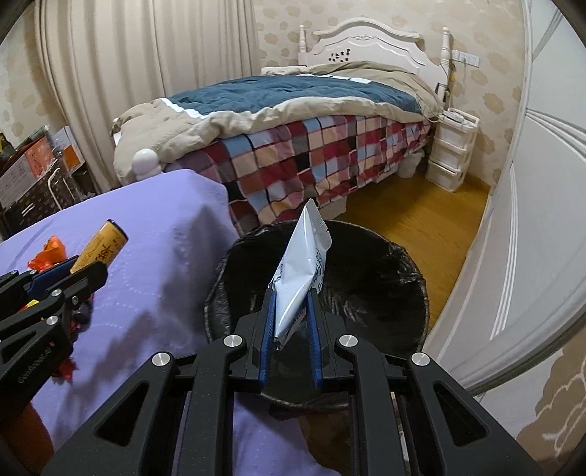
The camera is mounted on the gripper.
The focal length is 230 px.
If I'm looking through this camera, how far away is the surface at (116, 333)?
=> about 15.0cm
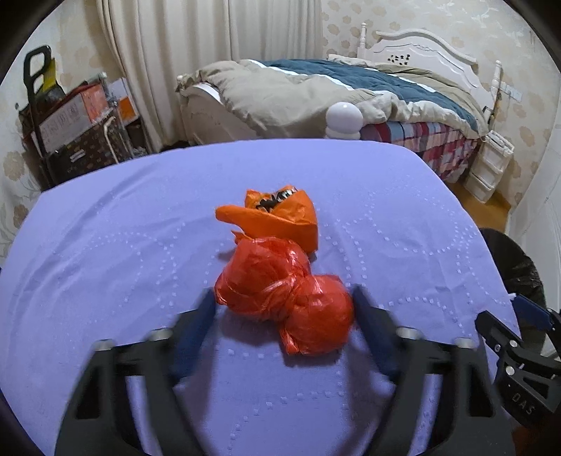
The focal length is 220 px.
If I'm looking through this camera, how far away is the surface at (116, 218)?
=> about 18.4cm
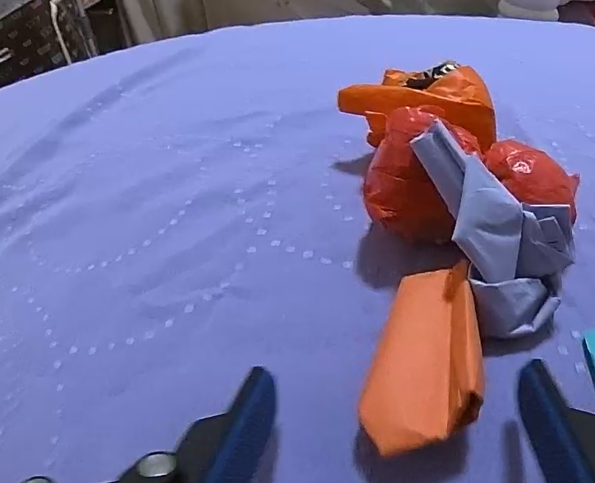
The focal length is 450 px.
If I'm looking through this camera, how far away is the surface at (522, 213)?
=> about 12.1cm
